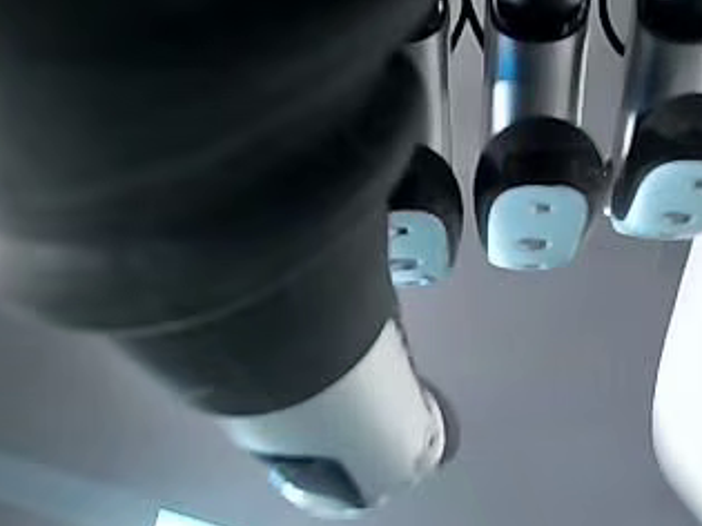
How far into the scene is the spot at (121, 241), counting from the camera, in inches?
I'd say 3 in.
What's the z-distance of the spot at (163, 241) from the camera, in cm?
Its depth is about 7 cm.
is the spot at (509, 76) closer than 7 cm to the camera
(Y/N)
N
